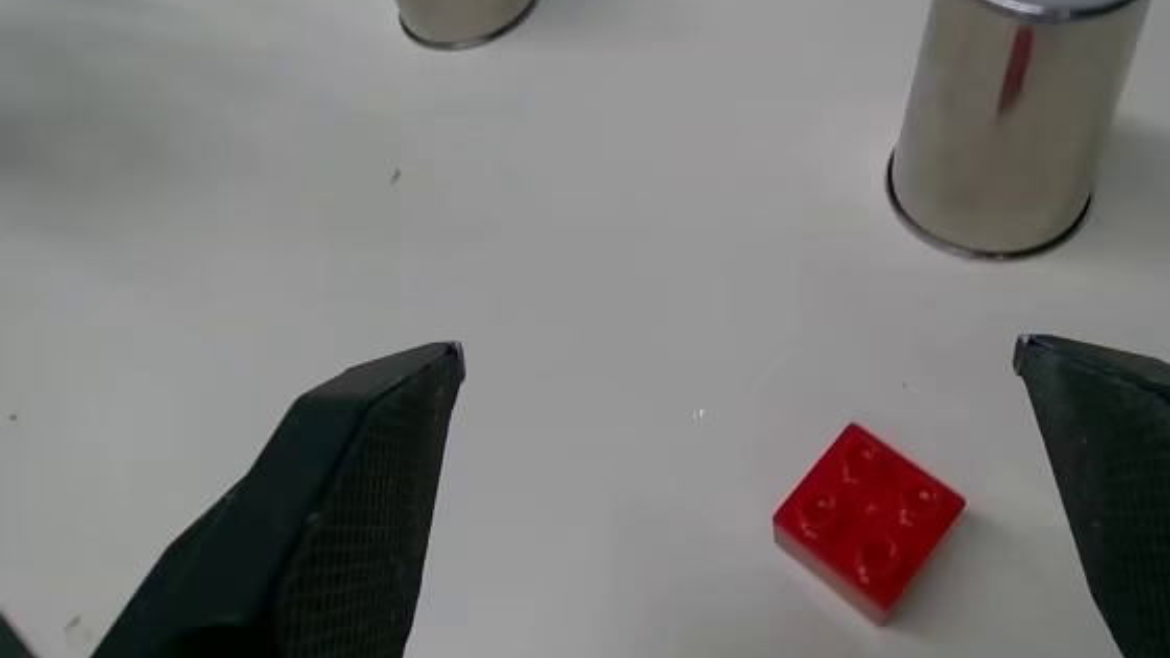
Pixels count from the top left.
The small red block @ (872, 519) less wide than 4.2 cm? yep
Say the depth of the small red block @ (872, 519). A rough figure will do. About 18 cm from the camera.
